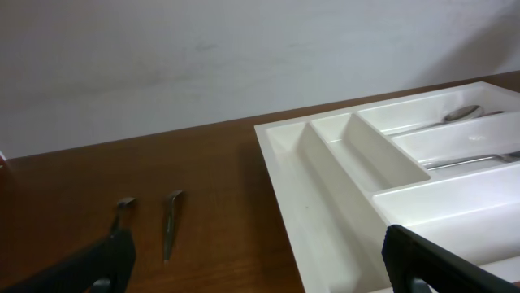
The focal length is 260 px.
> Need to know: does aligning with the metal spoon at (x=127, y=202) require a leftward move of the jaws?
Yes.
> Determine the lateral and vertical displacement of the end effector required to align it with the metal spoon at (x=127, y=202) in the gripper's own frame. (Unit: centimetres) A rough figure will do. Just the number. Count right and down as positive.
(-20, 18)
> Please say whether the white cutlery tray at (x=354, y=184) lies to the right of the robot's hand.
Yes.
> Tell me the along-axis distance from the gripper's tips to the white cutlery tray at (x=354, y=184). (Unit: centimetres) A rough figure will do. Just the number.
18
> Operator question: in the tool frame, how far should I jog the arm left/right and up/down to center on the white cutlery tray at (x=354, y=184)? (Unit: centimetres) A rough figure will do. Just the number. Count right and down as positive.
(10, 9)
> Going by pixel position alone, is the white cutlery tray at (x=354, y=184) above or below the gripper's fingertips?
Above.
